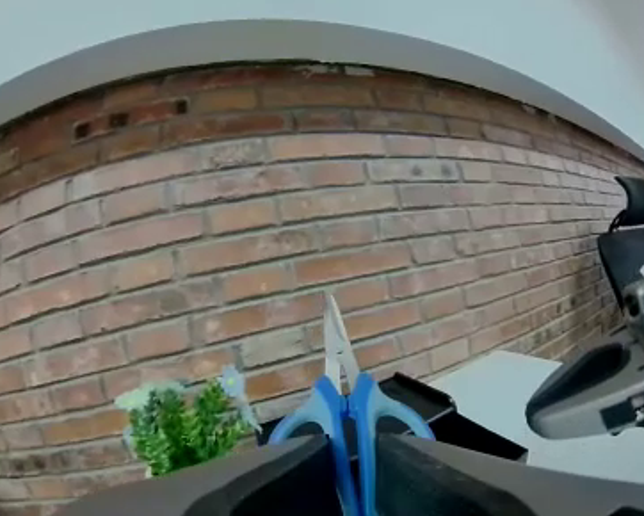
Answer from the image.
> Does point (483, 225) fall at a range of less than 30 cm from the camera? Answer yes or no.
No.
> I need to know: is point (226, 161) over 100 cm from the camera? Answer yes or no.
No.
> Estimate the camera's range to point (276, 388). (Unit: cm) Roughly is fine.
Approximately 44 cm.
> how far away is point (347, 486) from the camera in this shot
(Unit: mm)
Approximately 83 mm.
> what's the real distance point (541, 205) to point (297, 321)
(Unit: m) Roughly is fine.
Approximately 0.80 m.
